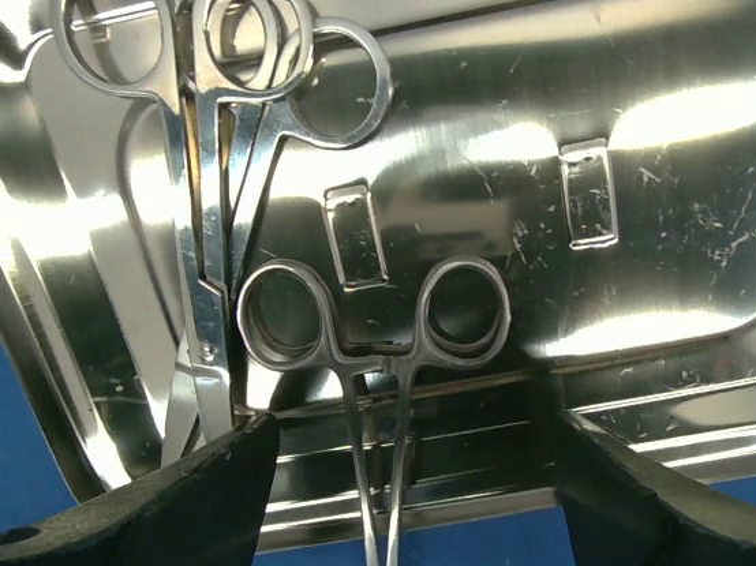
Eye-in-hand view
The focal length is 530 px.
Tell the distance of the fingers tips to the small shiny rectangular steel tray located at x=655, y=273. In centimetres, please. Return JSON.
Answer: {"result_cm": 7.5}
